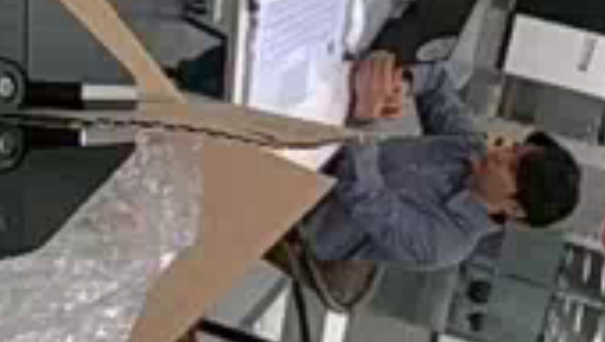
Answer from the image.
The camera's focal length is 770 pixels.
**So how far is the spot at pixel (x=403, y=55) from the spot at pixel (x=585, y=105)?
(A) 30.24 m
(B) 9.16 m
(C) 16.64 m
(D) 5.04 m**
B

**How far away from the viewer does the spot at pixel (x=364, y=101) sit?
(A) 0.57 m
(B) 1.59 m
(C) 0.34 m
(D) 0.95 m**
B

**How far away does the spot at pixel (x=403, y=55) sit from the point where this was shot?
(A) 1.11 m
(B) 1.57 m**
B

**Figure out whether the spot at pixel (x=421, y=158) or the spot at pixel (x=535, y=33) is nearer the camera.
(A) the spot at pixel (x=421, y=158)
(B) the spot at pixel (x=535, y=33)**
A

